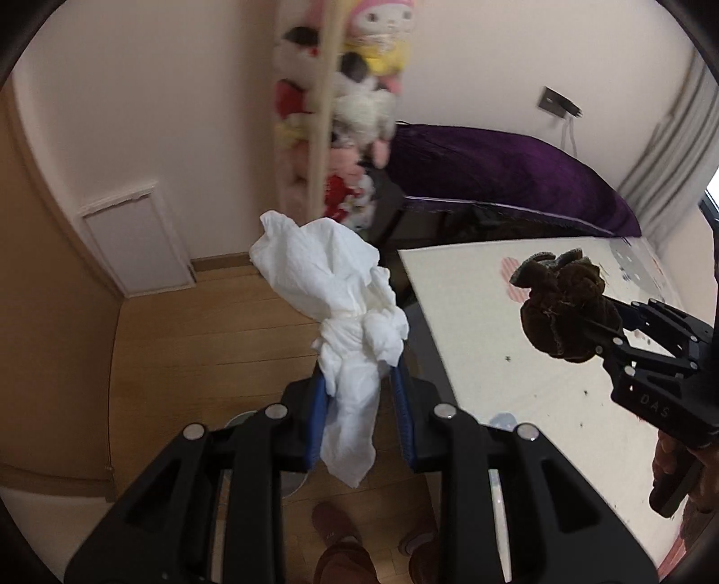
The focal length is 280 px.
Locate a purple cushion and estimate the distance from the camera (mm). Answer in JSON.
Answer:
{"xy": [503, 180], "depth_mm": 604}

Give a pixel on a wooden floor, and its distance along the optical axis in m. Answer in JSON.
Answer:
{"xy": [189, 342], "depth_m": 0.868}

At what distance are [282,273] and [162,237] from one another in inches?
37.15

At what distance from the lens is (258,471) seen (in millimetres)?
53

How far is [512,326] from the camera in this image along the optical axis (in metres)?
0.498

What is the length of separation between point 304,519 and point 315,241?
0.883 metres

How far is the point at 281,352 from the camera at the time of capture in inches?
35.76

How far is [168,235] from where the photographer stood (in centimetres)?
77.8

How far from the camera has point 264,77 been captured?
1.636 ft

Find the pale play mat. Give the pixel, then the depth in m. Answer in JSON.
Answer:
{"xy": [499, 360], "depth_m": 0.455}

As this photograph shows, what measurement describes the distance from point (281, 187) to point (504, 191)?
1.855 ft

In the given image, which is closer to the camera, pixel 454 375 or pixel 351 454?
pixel 351 454

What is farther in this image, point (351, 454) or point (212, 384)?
point (212, 384)

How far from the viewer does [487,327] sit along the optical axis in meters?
0.489

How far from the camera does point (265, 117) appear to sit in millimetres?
603

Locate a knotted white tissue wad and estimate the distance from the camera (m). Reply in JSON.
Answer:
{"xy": [342, 315], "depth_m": 0.121}

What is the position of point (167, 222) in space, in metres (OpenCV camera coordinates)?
(-0.656, -0.234, 0.749)

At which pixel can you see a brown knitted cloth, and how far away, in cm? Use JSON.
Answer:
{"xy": [564, 310], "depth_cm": 14.0}

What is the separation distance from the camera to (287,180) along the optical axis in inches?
22.74

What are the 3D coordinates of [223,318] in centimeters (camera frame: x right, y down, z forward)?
(-51.5, 10.1, 94.0)

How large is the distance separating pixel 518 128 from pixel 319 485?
1339 millimetres

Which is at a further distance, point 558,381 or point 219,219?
point 219,219

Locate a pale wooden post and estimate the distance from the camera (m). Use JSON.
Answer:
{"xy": [321, 108], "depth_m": 0.386}
